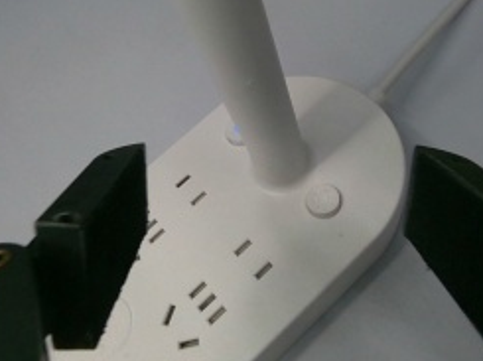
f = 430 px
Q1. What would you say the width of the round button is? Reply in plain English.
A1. Best guess: 1.4 centimeters.

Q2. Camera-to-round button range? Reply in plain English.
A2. About 17.1 centimeters.

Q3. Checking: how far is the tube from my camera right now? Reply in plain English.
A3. The tube sits about 10.8 centimeters away.

